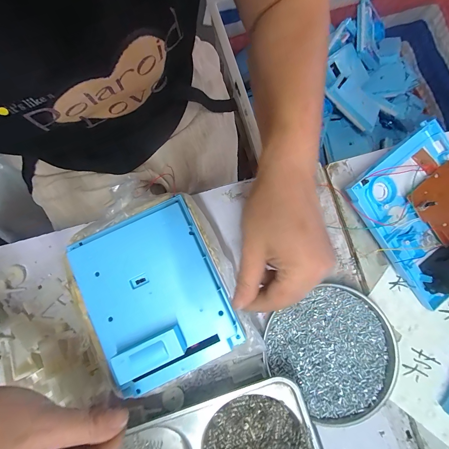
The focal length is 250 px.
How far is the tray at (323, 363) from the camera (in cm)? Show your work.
Edge pixels: (330, 283), (330, 425)
True span ≈ 15.4 cm
Span in the image = 425 - 283 = 142 px
Depth = focal length × true span / span in the image = 250 × 15.4 / 142 = 27.1 cm
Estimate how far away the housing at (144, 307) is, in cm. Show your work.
Edge pixels: (117, 224), (187, 373)
True span ≈ 15.8 cm
Span in the image = √((187 - 117)² + (373 - 224)²) = 165 px
Depth = focal length × true span / span in the image = 250 × 15.8 / 165 = 23.9 cm
